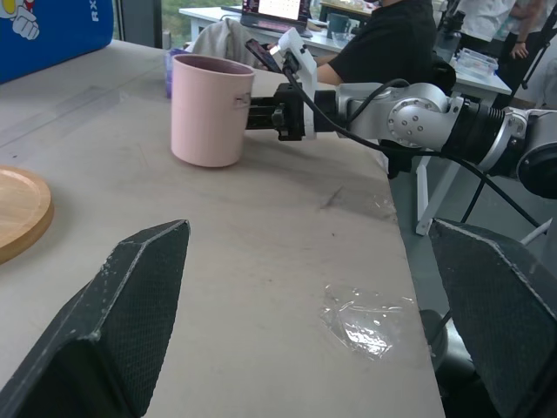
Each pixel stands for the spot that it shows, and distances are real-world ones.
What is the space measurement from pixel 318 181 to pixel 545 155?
20.4 cm

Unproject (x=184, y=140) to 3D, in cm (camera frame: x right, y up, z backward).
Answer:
(-9.3, 6.8, -33.3)

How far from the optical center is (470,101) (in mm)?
331

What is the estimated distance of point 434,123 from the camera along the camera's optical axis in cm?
33.1

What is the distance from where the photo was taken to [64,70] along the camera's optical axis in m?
0.499

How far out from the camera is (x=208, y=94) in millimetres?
305

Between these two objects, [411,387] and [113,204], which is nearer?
[411,387]

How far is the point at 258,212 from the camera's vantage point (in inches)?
12.00

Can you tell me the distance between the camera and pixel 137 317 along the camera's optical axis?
0.068 meters

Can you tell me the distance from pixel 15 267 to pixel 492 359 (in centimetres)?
25.4

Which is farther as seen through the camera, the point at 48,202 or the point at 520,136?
the point at 520,136

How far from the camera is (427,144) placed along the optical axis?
13.57 inches

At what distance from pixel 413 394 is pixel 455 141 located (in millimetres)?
241

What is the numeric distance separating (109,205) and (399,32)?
909 millimetres

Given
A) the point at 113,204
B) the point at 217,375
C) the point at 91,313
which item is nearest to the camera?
the point at 91,313

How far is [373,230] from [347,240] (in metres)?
0.035

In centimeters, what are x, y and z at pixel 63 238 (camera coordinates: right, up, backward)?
(-15.2, -1.9, -24.0)

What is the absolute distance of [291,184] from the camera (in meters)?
0.355

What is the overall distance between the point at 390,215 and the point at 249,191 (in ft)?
0.463

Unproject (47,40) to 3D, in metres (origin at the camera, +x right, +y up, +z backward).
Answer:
(-0.325, 0.239, -0.474)

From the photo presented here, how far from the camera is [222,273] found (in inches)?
9.46

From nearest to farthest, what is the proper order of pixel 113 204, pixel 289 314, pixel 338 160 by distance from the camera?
pixel 289 314 < pixel 113 204 < pixel 338 160

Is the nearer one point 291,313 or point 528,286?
point 528,286
